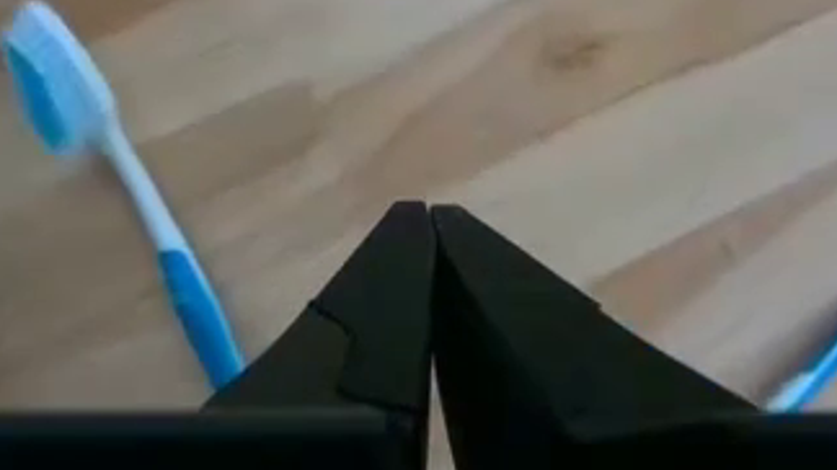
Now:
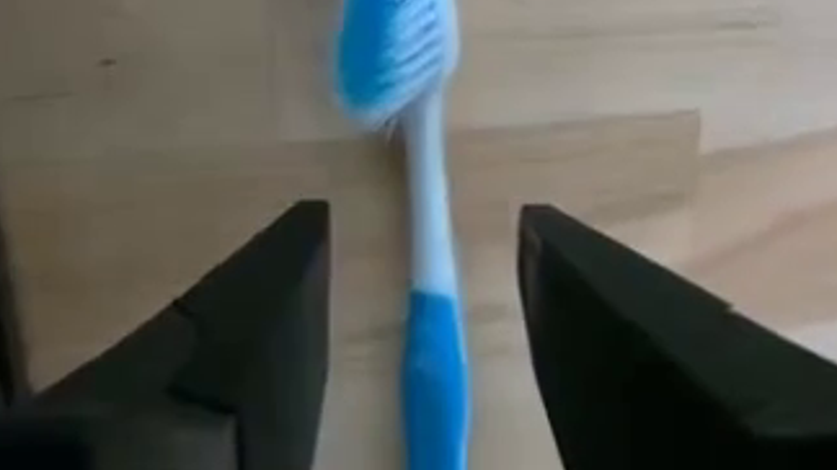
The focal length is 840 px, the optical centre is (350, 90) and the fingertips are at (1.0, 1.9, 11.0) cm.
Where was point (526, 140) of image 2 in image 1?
[195, 132]
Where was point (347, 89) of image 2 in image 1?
[46, 141]
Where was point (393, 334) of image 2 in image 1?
[162, 286]
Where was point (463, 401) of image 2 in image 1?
[219, 317]
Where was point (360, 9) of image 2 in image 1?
[32, 92]
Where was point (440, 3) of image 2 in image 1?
[84, 72]
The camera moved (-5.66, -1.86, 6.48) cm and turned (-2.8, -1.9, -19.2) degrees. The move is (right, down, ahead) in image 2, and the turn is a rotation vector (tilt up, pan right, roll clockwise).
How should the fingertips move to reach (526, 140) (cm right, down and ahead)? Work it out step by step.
Same point in image 1: (195, 132)
Lens distortion: small
Corrected for the turn = (195, 132) rotated by (2.8, 1.9, 19.2) degrees = (225, 43)
Shift in x = 225 - 526 = -301 px
Pixels from centre = 225 - 350 = -125 px
Depth = (focal length · move right - pixels from centre · move ahead) / shift = (840 · (-5.66) - (-125) · 6.48) / (-301) = (-4754.4 - (-810)) / (-301) = -3944.4 / (-301) = 13.1 cm
Right of the camera = (x - centre x) · depth / focal length = (526 - 350) · 13.1 / 840 = 2.7 cm
Down from the camera = (y - centre y) · depth / focal length = (140 - 90) · 13.1 / 840 = 0.8 cm
Offset = (right, down, depth) - fingertips = (2.7, 0.8, 13.1) - (1.0, 1.9, 11.0) = (1.7, -1.1, 2.1) cm
Would the fingertips close on that exact spot? no
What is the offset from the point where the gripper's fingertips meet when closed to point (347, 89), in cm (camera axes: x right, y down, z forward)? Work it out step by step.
Same point in image 1: (46, 141)
Lens distortion: small
Corrected for the turn = (46, 141) rotated by (2.8, 1.9, 19.2) degrees = (83, 3)
Shift in x = 83 - 347 = -264 px
Pixels from centre = 83 - 350 = -267 px
Depth = (focal length · move right - pixels from centre · move ahead) / shift = (840 · (-5.66) - (-267) · 6.48) / (-264) = (-4754.4 - (-1730.16)) / (-264) = -3024.24 / (-264) = 11.5 cm
Right of the camera = (x - centre x) · depth / focal length = (347 - 350) · 11.5 / 840 = 0.0 cm
Down from the camera = (y - centre y) · depth / focal length = (89 - 90) · 11.5 / 840 = 0.0 cm
Offset = (right, down, depth) - fingertips = (0.0, 0.0, 11.5) - (1.0, 1.9, 11.0) = (-1.0, -1.9, 0.5) cm
Would the fingertips close on that exact spot? maybe
